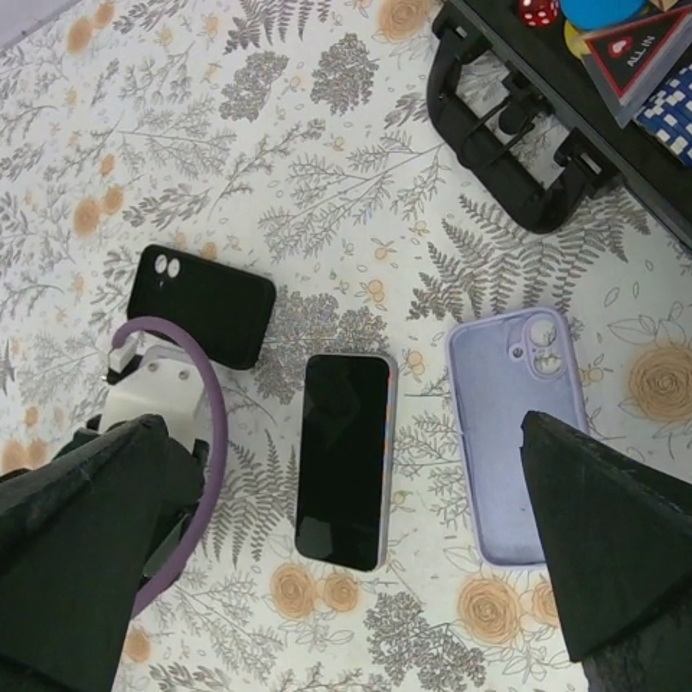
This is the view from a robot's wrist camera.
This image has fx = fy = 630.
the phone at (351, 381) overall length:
14.4 cm
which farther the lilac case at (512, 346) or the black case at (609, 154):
the lilac case
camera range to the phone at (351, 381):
43.2 cm
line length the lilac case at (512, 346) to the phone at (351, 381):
11.3 cm
